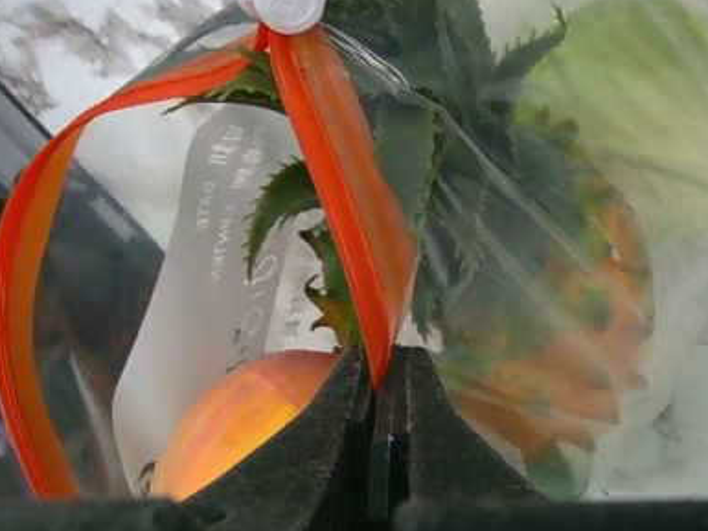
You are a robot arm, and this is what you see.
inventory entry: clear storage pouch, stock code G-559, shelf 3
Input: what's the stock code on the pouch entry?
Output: the stock code is G-559.
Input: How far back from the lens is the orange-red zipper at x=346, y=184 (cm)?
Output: I'd estimate 13 cm.
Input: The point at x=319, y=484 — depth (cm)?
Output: The camera is 8 cm from the point at x=319, y=484.
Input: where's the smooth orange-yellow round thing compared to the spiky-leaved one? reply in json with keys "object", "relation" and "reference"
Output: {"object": "smooth orange-yellow round thing", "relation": "next to", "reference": "spiky-leaved fruit"}
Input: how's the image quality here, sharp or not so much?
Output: a bit soft and hazy
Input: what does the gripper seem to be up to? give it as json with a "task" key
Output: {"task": "handling a clear zip bag by its zipper"}
